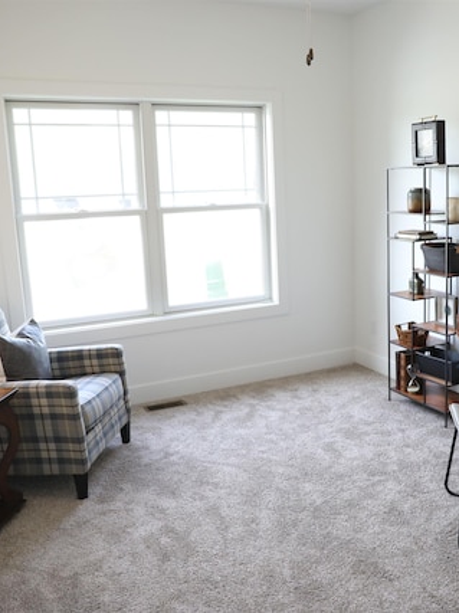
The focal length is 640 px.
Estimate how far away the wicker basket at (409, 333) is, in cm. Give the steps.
Edges: (395, 332), (428, 332)
Actual span ≈ 22.4 cm
Apparent span = 428 − 395 = 33 px
Distance from the camera = focal length × actual span ÷ apparent span = 640 × 22.4 ÷ 33 = 434.4 cm
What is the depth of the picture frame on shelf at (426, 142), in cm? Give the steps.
Edges: (428, 119), (428, 164)
Actual span ≈ 27.5 cm
Apparent span = 164 − 119 = 45 px
Distance from the camera = focal length × actual span ÷ apparent span = 640 × 27.5 ÷ 45 = 391.1 cm
